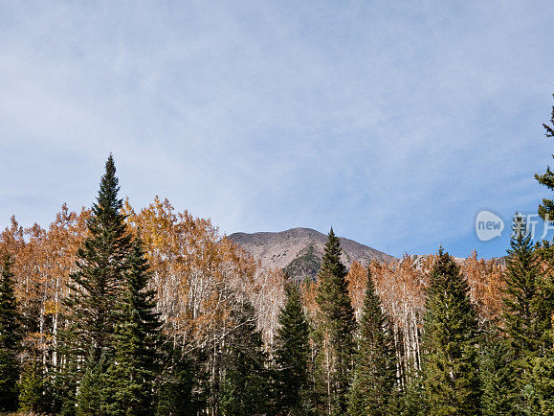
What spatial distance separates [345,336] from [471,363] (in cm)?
1522

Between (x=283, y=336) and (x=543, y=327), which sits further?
(x=283, y=336)

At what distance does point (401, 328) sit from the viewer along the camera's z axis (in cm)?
4915

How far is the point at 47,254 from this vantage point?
111ft

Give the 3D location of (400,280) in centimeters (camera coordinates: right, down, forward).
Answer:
(1322, 779, 4400)

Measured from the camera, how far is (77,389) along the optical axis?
29955mm

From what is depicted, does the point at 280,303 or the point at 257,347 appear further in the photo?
the point at 280,303

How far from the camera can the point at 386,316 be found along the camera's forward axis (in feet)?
132

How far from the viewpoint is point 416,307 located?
44.3 meters

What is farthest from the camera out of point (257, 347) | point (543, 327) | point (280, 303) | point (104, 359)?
point (280, 303)

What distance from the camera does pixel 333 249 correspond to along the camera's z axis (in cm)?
4865

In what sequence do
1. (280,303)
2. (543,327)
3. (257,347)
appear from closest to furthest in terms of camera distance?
(543,327)
(257,347)
(280,303)

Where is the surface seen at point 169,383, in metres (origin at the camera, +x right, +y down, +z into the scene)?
(-8.11, 13.42, 32.15)

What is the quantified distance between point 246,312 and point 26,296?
18051mm

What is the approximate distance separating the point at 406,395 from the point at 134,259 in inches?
887

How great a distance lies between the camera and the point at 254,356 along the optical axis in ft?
119

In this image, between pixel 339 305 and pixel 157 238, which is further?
pixel 339 305

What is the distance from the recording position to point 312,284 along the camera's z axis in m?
67.7

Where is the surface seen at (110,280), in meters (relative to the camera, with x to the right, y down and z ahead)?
(-12.70, 5.61, 33.04)

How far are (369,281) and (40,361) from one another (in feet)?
86.8

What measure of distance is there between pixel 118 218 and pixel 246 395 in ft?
57.7

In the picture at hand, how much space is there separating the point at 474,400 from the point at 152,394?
826 inches

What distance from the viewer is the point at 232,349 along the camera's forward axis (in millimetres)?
37104
